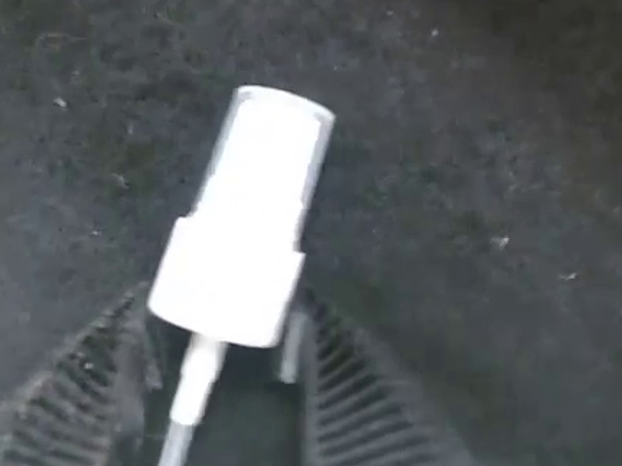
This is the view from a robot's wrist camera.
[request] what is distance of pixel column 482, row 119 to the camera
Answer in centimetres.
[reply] About 13.1 centimetres
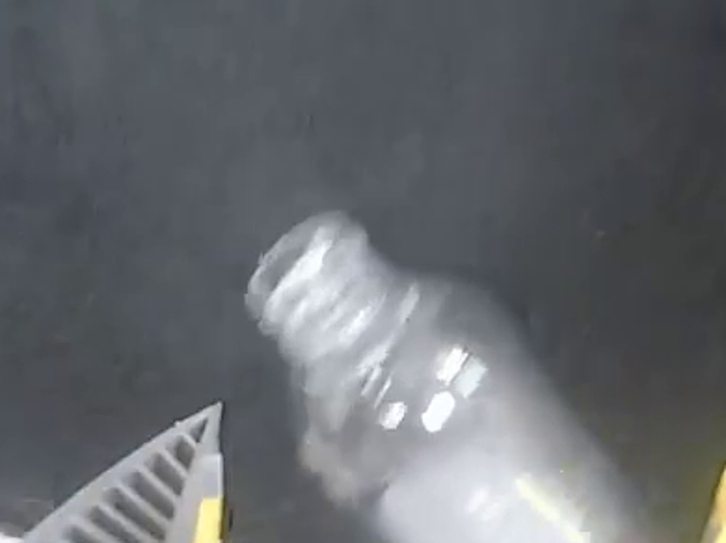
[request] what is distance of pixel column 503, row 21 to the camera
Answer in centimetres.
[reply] About 13.2 centimetres
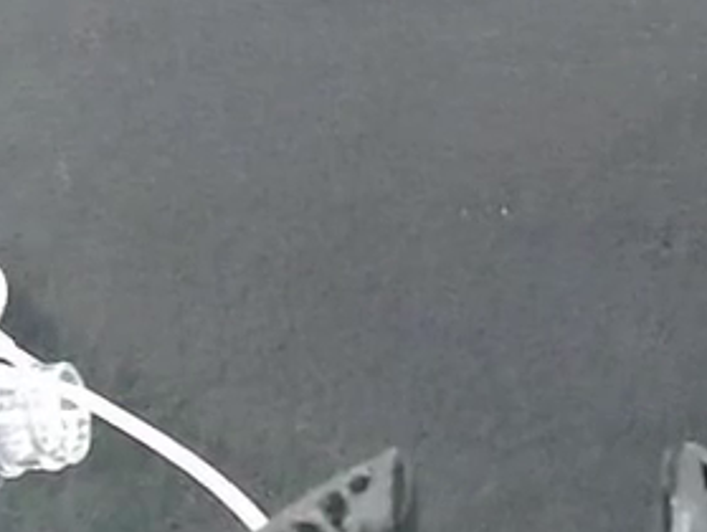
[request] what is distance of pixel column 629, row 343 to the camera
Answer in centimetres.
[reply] About 21.8 centimetres
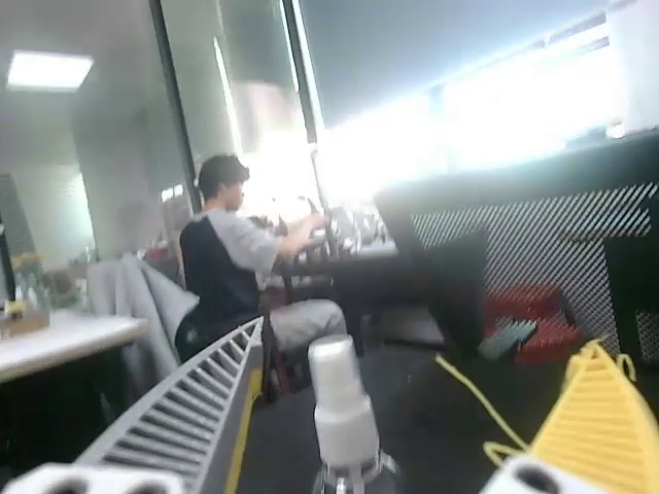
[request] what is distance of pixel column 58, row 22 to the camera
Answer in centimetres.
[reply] About 223.7 centimetres
